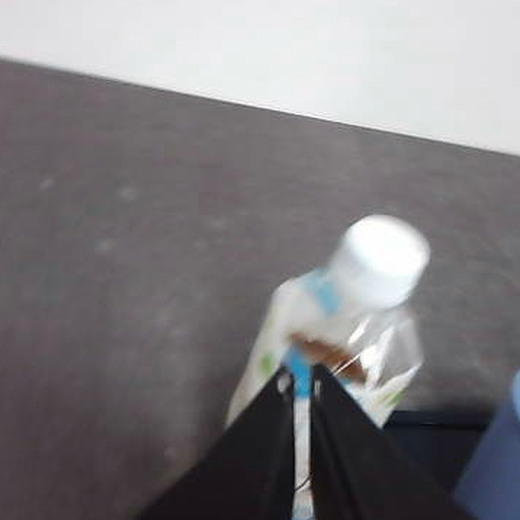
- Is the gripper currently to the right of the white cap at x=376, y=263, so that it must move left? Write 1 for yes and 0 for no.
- 0
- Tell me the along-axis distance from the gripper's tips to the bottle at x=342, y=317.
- 11.0 cm
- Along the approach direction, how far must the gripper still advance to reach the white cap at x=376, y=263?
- 10.5 cm
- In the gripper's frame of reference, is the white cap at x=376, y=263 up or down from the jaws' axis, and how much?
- down 2.1 cm
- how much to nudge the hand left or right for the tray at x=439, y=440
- right 9.3 cm
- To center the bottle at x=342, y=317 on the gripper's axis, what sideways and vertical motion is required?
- right 1.3 cm / down 4.5 cm
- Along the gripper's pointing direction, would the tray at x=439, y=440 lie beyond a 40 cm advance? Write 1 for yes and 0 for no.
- 0
